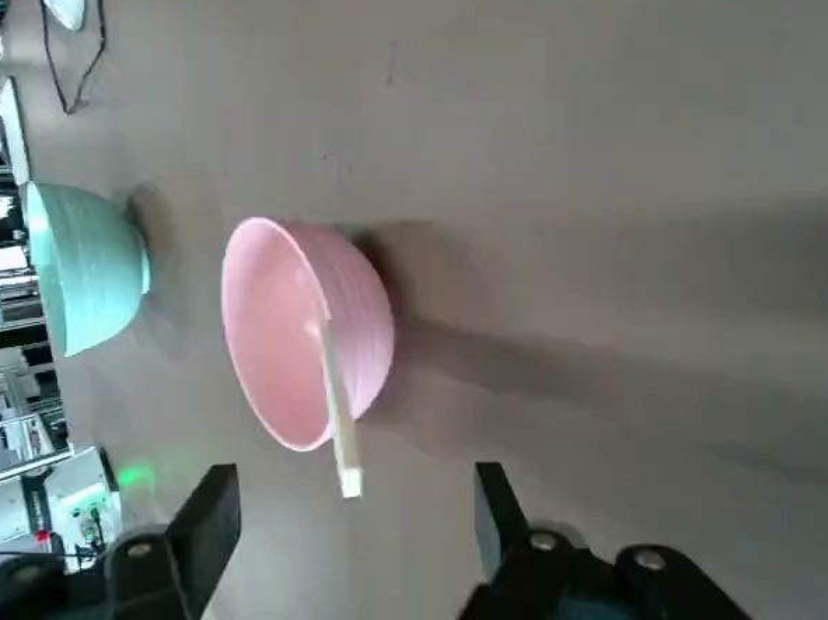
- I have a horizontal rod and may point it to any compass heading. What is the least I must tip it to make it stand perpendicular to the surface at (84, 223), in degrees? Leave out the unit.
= 21
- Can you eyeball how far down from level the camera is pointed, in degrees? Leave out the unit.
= 40
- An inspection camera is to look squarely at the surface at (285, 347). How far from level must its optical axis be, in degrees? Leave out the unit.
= 29
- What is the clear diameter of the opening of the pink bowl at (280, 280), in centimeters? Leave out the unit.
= 11.3
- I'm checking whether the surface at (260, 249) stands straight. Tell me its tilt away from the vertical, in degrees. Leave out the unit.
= 22
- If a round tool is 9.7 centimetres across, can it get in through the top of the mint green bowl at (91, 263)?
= yep
